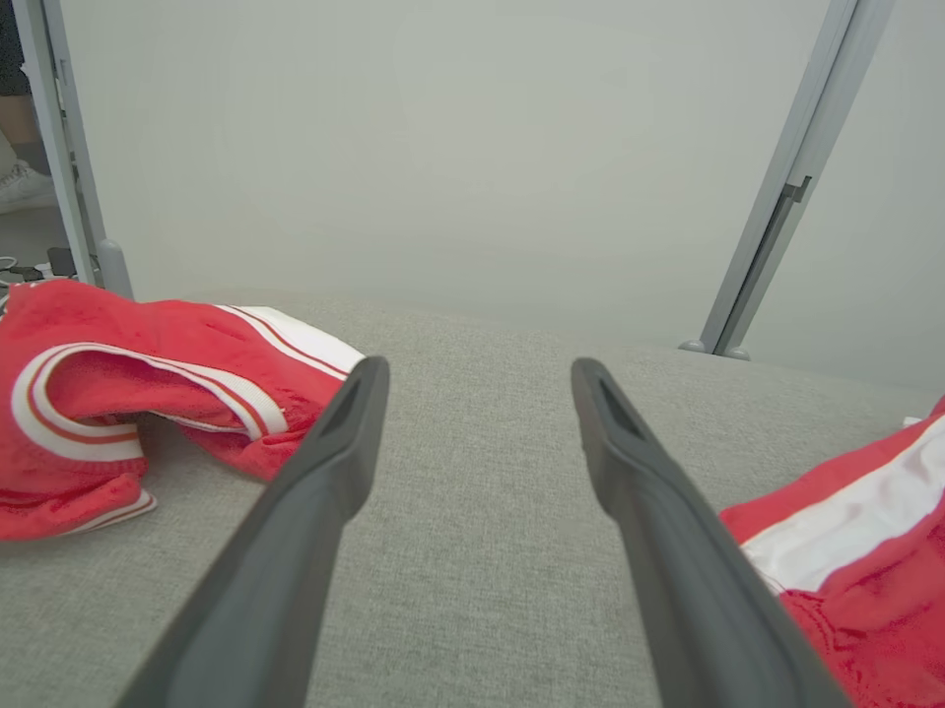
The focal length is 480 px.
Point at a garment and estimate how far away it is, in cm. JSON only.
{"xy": [3, 460], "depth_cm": 18.2}
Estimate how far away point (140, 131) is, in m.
0.693
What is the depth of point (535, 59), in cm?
59.0
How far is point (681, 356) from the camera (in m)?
0.440
